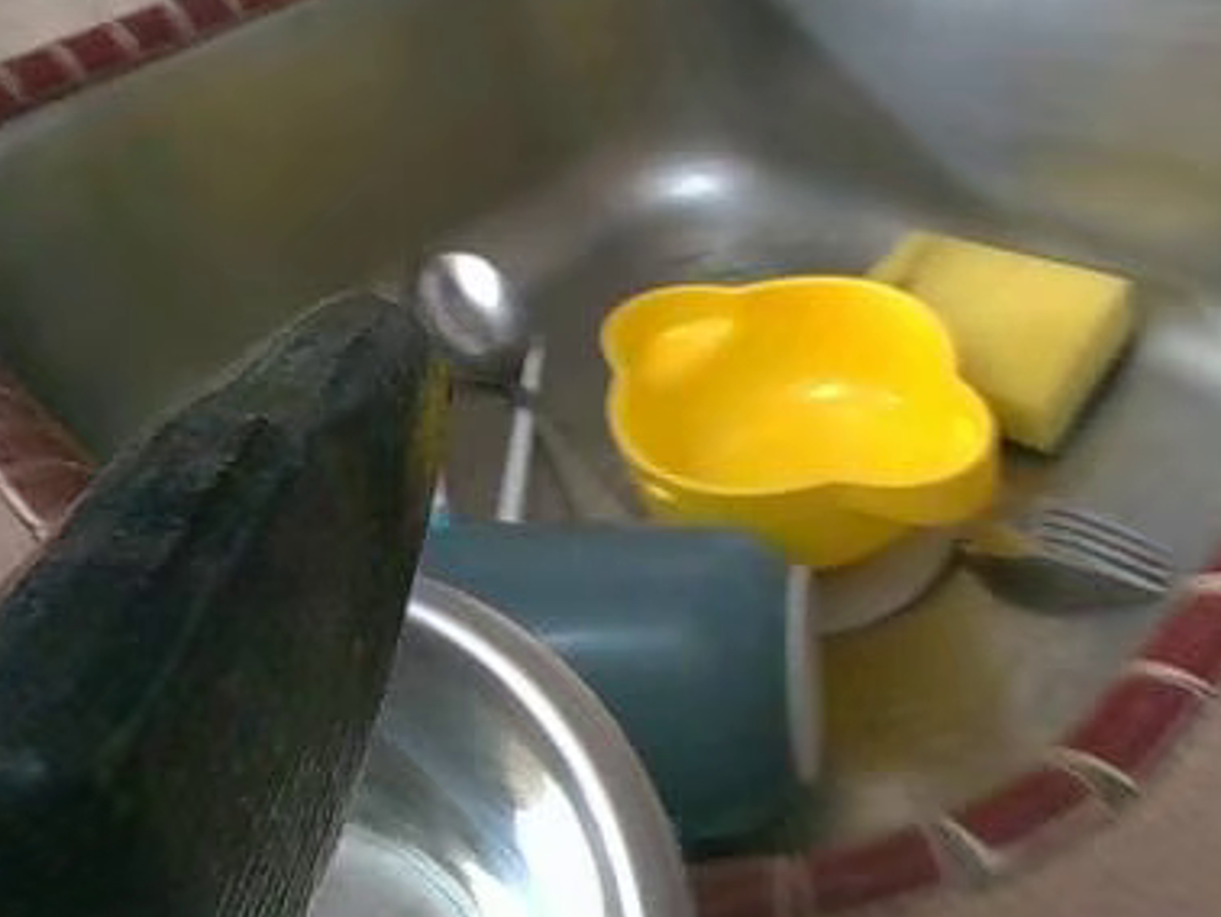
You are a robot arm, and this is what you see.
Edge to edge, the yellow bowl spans one hundred twelve millimetres.
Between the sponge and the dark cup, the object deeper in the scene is the sponge.
